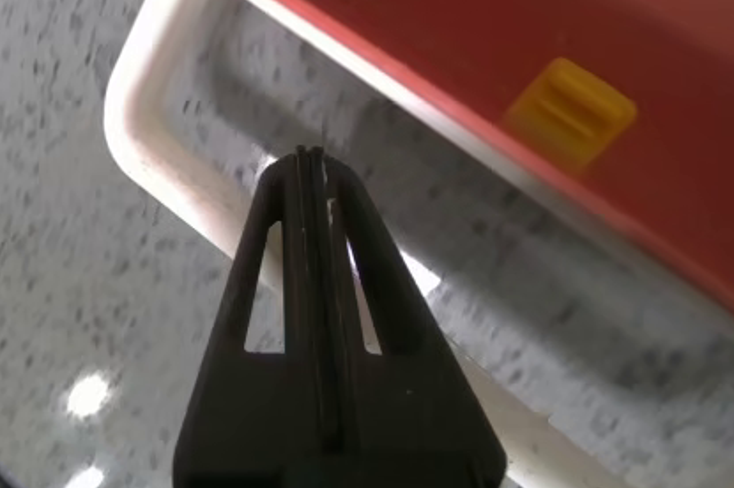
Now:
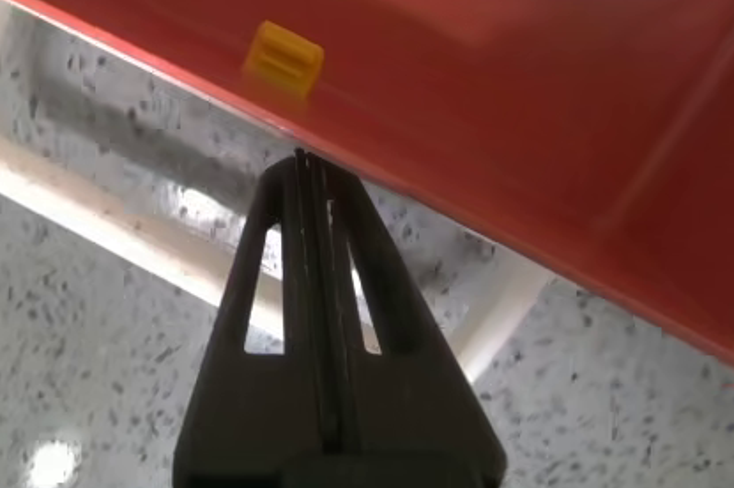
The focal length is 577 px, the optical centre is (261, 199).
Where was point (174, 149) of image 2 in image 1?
hidden
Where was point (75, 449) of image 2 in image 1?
[109, 477]
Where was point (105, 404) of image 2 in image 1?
[145, 444]
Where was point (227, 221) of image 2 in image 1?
hidden
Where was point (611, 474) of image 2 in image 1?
out of view
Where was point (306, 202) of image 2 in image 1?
on the gripper
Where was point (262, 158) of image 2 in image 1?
hidden
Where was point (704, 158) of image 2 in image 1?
out of view
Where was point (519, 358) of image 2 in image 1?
out of view
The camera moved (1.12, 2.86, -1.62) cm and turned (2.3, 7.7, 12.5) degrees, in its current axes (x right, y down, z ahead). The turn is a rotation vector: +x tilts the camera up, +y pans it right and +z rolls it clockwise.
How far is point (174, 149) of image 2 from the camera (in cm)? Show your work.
In image 1: hidden, so can't triangulate
Depth ≈ 17.4 cm
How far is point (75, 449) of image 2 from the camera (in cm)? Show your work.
In image 1: (109, 477)
Lens distortion: small
Corrected for the turn = (109, 477) rotated by (-2.3, -7.7, -12.5) degrees = (91, 555)
Parallax in y = 555 − 449 = 106 px
Pixels from centre = 555 − 199 = 356 px
Depth = (focal length × move down − pixels from centre × move ahead) ÷ parallax = (577 × 2.86 − 356 × (-1.62)) ÷ 106 = (1650.22 − (-576.72)) ÷ 106 = 2226.94 ÷ 106 = 21.0 cm
